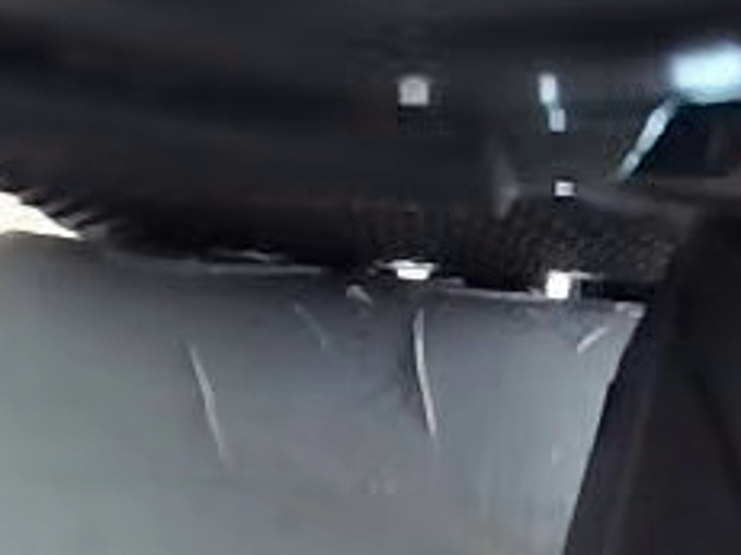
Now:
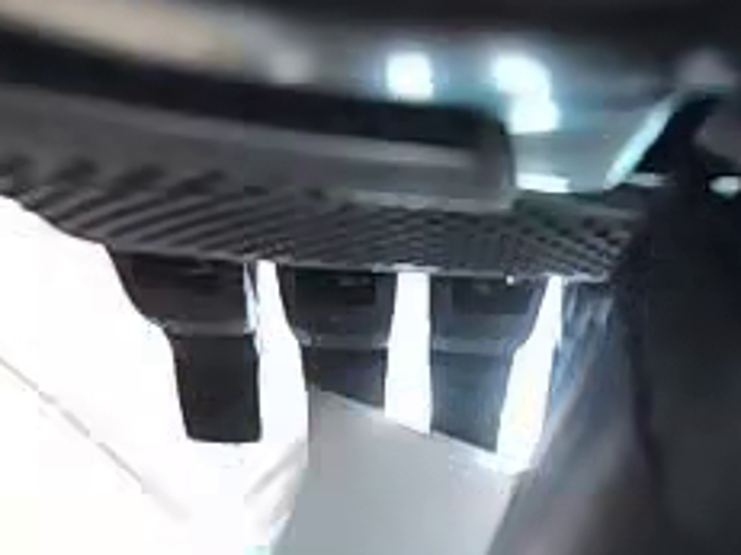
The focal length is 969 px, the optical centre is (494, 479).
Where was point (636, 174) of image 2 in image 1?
on the gripper
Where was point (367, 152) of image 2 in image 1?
on the gripper
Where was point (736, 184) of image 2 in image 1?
on the gripper
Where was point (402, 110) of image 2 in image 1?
on the gripper
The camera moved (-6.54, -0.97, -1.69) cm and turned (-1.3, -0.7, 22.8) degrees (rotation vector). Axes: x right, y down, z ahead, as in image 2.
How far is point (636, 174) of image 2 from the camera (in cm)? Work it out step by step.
Match in image 1: it moves with the camera, so can't triangulate
Depth by eye ≈ 6.1 cm
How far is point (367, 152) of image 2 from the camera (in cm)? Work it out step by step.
Match in image 1: it moves with the camera, so can't triangulate
Depth by eye ≈ 5.7 cm
